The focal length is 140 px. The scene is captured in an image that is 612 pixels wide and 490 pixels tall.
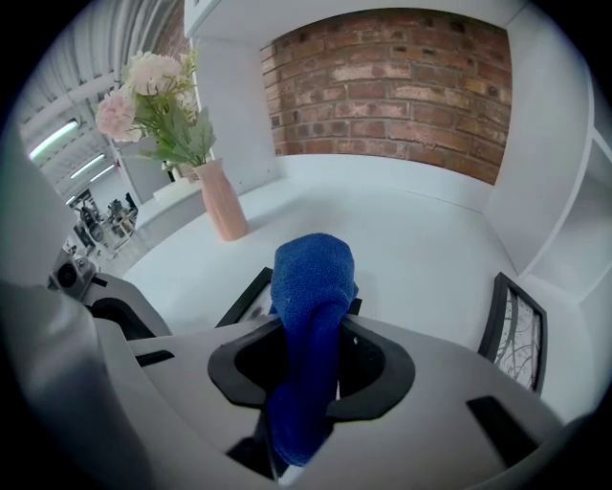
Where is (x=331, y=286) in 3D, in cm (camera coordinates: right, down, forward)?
(1.2, 2.8, 8.9)

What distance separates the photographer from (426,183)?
303 mm

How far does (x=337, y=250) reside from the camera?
107 millimetres

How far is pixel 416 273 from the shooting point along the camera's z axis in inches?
5.94

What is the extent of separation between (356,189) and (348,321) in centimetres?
35.1

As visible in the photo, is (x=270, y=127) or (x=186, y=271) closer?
(x=186, y=271)

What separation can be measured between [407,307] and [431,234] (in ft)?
0.50

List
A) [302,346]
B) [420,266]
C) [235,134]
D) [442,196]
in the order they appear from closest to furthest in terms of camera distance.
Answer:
[302,346] → [420,266] → [442,196] → [235,134]

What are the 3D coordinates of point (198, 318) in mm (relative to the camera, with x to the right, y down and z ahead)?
(-127, 83, 125)

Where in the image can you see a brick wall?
[392, 82]

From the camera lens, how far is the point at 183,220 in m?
0.66

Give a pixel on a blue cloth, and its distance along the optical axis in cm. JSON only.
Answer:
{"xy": [311, 282], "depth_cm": 9.0}

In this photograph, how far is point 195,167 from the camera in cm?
15.4

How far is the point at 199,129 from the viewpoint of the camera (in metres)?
0.12

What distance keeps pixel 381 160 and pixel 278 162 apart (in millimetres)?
359

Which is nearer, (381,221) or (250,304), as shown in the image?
(250,304)

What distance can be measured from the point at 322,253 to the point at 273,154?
20.85 inches

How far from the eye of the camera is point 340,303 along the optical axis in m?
0.09

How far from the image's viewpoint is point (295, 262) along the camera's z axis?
0.10 metres
